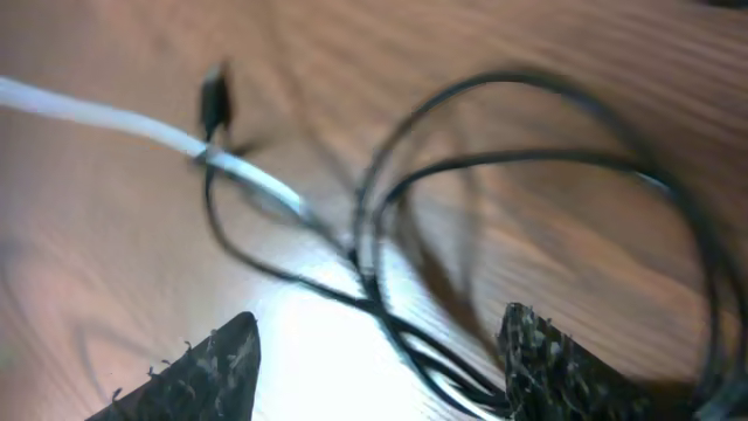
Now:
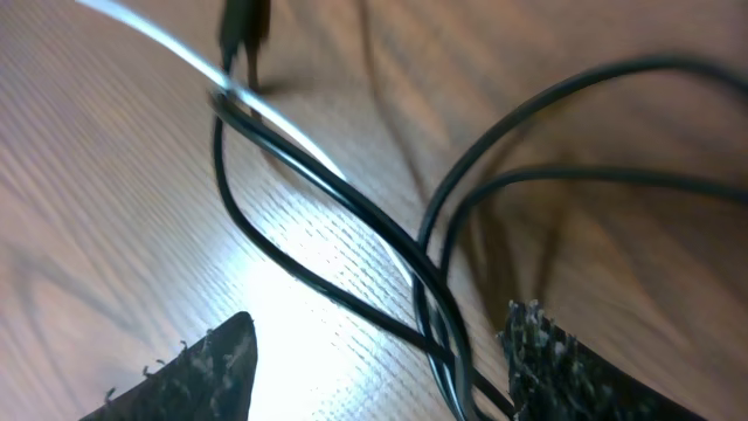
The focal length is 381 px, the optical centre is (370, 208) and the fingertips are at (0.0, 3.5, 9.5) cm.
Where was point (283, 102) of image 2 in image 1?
[253, 158]
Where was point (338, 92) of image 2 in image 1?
[289, 144]
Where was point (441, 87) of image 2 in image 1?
[358, 124]
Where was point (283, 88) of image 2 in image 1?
[251, 148]
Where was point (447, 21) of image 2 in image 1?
[352, 76]
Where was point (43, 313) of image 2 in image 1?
[96, 360]
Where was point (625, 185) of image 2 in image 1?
[501, 164]
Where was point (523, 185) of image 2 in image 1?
[427, 181]
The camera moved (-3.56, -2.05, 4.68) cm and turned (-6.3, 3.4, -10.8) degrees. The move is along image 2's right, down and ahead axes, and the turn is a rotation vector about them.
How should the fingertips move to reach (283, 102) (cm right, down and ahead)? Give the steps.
In image 1: (253, 158)
Lens distortion: small
Without the rotation = (253, 158) rotated by (6.3, -3.4, 10.8) degrees = (241, 89)
Shift in x = 241 − 283 = -42 px
Pixels from centre = 241 − 370 = -129 px
Depth = (focal length × move right − pixels from centre × move ahead) ÷ shift = (381 × (-3.56) − (-129) × 4.68) ÷ (-42) = (-1356.36 − (-603.72)) ÷ (-42) = -752.64 ÷ (-42) = 17.9 cm
Right of the camera = (x − centre x) × depth ÷ focal length = (283 − 370) × 17.9 ÷ 381 = -4.1 cm
Down from the camera = (y − centre y) × depth ÷ focal length = (102 − 208) × 17.9 ÷ 381 = -5.0 cm
From the fingertips = (right, down, depth) − fingertips = (-4.1, -5.0, 17.9) − (0.0, 3.5, 9.5) = (-4.1, -8.5, 8.4) cm
Between the fingers? no
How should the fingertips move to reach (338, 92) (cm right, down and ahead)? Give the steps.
In image 1: (289, 144)
Lens distortion: small
Without the rotation = (289, 144) rotated by (6.3, -3.4, 10.8) degrees = (281, 82)
Shift in x = 281 − 338 = -57 px
Pixels from centre = 281 − 370 = -89 px
Depth = (focal length × move right − pixels from centre × move ahead) ÷ shift = (381 × (-3.56) − (-89) × 4.68) ÷ (-57) = (-1356.36 − (-416.52)) ÷ (-57) = -939.84 ÷ (-57) = 16.5 cm
Right of the camera = (x − centre x) × depth ÷ focal length = (338 − 370) × 16.5 ÷ 381 = -1.4 cm
Down from the camera = (y − centre y) × depth ÷ focal length = (92 − 208) × 16.5 ÷ 381 = -5.0 cm
From the fingertips = (right, down, depth) − fingertips = (-1.4, -5.0, 16.5) − (0.0, 3.5, 9.5) = (-1.4, -8.5, 7.0) cm
Between the fingers? no
